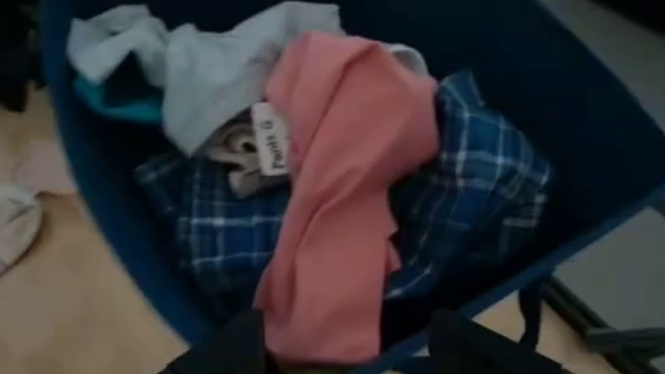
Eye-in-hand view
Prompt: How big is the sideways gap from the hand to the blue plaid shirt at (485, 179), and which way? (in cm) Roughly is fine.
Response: 11 cm right.

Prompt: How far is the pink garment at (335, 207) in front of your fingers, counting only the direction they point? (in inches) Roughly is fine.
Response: Around 7 in.

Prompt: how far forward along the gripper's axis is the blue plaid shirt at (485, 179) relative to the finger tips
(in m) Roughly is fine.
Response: Around 0.20 m.

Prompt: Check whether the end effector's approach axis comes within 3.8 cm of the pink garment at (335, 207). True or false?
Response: True.

